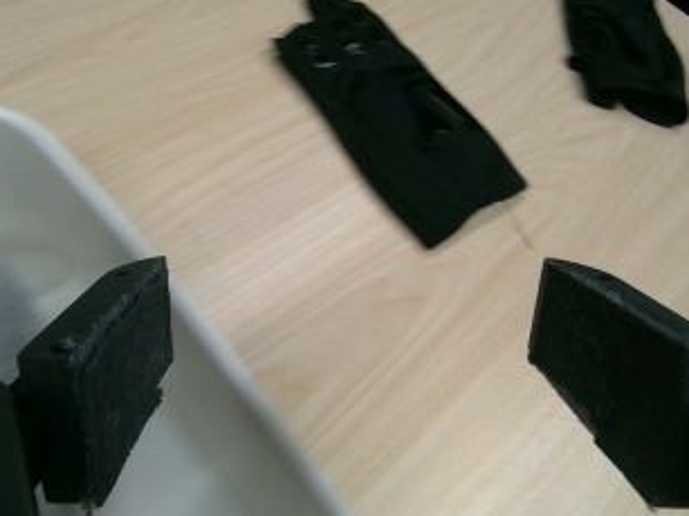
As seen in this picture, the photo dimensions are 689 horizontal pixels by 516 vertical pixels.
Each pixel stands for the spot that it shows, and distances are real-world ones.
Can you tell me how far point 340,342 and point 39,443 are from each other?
19.0 centimetres

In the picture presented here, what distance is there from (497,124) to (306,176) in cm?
15.4

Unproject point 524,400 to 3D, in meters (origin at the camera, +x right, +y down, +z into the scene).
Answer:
(0.092, 0.074, 0.259)

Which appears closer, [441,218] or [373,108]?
[441,218]

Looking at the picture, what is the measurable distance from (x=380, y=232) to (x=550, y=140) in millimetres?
165

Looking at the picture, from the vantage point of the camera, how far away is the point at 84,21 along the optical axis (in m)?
0.305

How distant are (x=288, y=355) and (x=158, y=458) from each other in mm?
73

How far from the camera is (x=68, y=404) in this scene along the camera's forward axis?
0.201 feet

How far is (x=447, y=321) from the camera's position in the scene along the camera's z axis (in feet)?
0.882

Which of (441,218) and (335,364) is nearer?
(335,364)

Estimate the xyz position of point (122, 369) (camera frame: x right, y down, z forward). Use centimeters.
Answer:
(-3.4, 1.7, 7.3)

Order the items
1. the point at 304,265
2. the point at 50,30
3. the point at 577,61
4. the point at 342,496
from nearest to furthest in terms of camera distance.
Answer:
1. the point at 342,496
2. the point at 304,265
3. the point at 50,30
4. the point at 577,61

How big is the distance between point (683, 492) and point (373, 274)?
20.3 cm

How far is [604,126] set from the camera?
38.5 cm

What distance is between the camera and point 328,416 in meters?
0.230

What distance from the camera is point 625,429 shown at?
7.8 centimetres

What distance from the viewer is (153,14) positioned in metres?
0.323

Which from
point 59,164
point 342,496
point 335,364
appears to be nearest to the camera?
point 59,164

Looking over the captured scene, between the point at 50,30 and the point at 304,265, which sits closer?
the point at 304,265

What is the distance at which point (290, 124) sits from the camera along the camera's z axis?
1.008 ft

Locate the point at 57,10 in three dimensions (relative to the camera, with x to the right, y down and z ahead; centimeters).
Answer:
(-18.8, -16.3, 30.4)

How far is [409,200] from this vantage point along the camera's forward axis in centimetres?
28.6

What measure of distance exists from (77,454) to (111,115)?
0.855 feet
